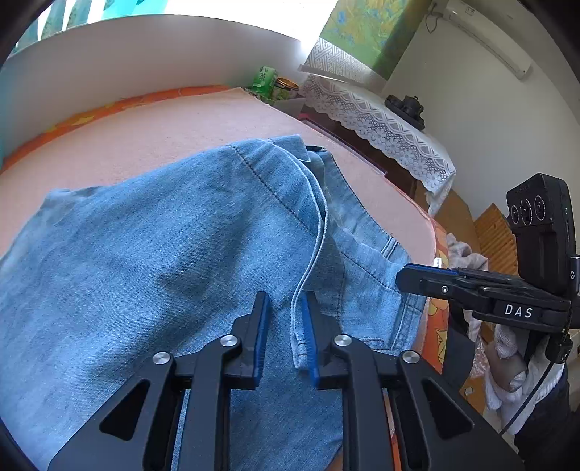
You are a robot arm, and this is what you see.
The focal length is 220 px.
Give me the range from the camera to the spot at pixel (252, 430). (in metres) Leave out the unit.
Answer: 0.083
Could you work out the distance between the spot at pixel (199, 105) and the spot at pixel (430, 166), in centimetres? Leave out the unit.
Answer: 77.8
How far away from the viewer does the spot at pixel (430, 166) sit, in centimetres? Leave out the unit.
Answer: 67.9
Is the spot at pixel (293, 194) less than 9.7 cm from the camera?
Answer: nope
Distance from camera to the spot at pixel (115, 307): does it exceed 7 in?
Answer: nope
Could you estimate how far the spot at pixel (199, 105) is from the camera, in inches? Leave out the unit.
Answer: 13.3
